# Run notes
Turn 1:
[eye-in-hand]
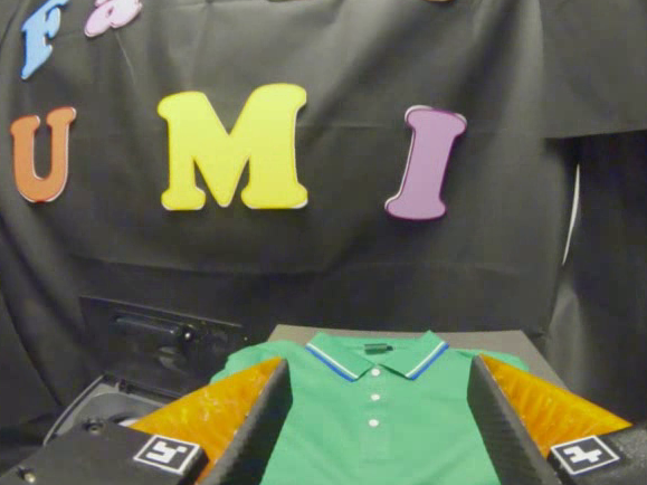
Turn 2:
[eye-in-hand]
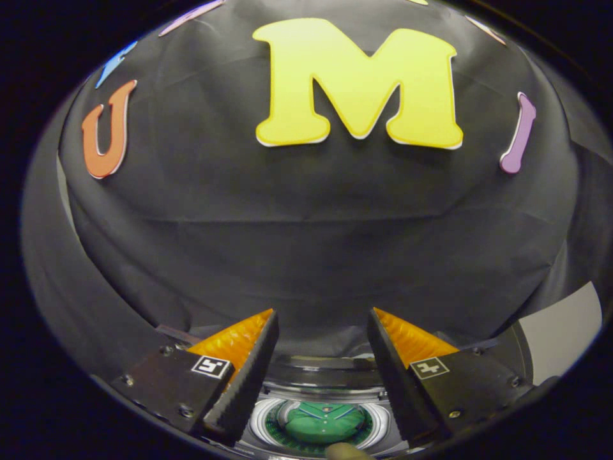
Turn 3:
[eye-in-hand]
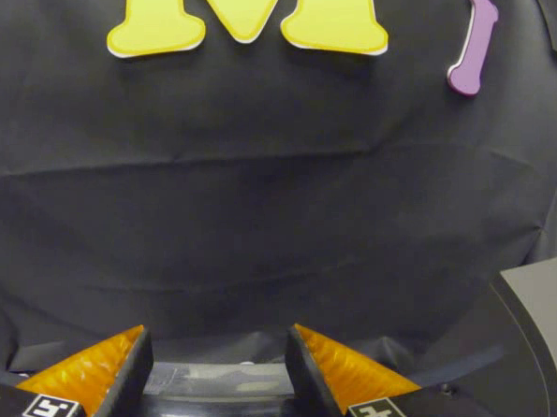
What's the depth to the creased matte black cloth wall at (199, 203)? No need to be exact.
The camera is 0.44 m from the creased matte black cloth wall at (199, 203).
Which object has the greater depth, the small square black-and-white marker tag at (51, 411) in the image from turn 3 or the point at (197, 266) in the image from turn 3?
The point at (197, 266) in the image from turn 3.
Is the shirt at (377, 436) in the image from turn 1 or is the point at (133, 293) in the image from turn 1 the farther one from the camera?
My answer is the point at (133, 293) in the image from turn 1.
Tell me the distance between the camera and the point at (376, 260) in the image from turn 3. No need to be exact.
Roughly 0.63 m from the viewpoint.
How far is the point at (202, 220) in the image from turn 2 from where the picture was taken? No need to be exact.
Around 0.41 m.
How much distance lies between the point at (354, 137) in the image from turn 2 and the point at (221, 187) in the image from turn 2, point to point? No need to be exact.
Around 0.26 m, point to point.
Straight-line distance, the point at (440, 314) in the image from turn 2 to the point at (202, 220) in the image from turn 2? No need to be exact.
Around 0.89 m.
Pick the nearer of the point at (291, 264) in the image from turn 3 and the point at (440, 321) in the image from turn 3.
That would be the point at (291, 264) in the image from turn 3.
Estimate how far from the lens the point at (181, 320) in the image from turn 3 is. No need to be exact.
Depth: 0.63 m.
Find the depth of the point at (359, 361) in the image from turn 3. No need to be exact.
About 0.11 m from the camera.
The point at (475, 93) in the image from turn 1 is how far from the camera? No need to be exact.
Maybe 0.67 m.
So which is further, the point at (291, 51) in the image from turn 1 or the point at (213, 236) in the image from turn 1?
The point at (213, 236) in the image from turn 1 is farther.
